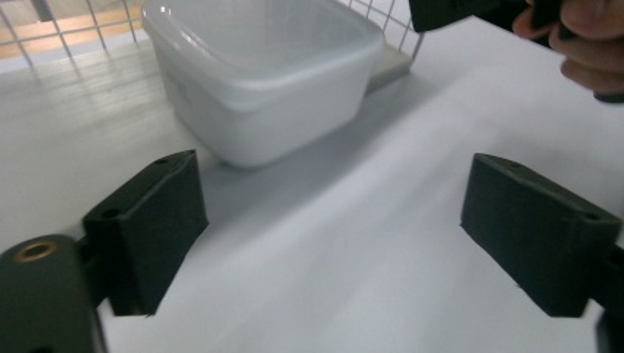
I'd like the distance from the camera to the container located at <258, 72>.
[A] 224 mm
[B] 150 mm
B
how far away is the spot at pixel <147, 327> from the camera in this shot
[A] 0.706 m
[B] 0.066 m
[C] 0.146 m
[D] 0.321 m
C
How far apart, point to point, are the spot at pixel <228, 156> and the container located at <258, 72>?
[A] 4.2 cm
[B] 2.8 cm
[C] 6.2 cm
C
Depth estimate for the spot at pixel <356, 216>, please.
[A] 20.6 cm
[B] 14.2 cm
A
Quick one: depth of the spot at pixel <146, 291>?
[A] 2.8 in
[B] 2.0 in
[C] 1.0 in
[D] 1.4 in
A
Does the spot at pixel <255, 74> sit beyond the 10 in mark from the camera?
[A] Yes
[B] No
B
